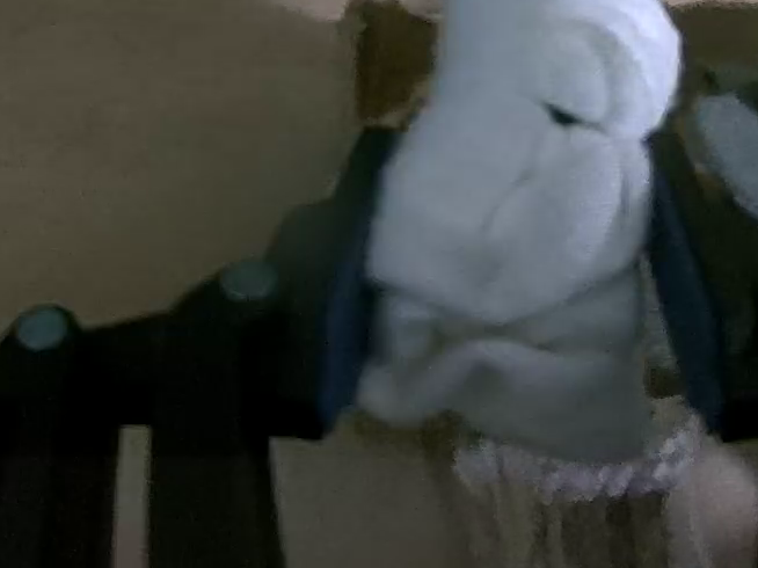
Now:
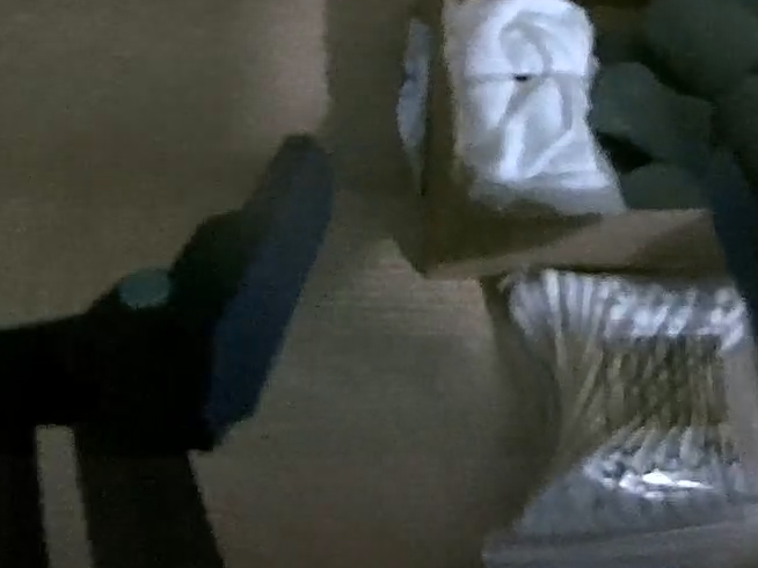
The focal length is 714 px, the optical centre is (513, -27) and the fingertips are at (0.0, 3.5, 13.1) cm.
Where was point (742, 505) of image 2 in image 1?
out of view
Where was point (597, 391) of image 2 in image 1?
[539, 555]
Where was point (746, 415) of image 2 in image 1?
[693, 556]
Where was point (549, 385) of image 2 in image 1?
[492, 552]
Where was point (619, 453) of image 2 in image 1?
out of view
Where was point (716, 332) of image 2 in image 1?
[660, 486]
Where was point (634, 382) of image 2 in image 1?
[577, 544]
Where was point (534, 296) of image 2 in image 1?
[474, 459]
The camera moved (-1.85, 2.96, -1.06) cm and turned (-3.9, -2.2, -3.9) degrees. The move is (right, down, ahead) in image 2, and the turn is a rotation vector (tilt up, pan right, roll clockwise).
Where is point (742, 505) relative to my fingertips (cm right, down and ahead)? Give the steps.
Match in image 1: out of view, so can't triangulate
Depth by eye ~ 13.9 cm
Right of the camera ~ 5.9 cm
Down from the camera ~ 13.8 cm
From the fingertips = (right, down, depth) - fingertips = (5.9, 13.8, 13.9) - (0.0, 3.5, 13.1) = (5.9, 10.3, 0.8) cm
If I closed now, would that point be between the fingertips? no
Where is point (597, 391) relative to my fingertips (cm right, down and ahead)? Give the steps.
Match in image 1: (539, 555)
Lens distortion: too large to triangulate
Depth by eye ~ 15.6 cm
Right of the camera ~ 2.1 cm
Down from the camera ~ 10.5 cm
From the fingertips = (right, down, depth) - fingertips = (2.1, 10.5, 15.6) - (0.0, 3.5, 13.1) = (2.1, 7.0, 2.5) cm
If I closed now, would that point be between the fingertips? no
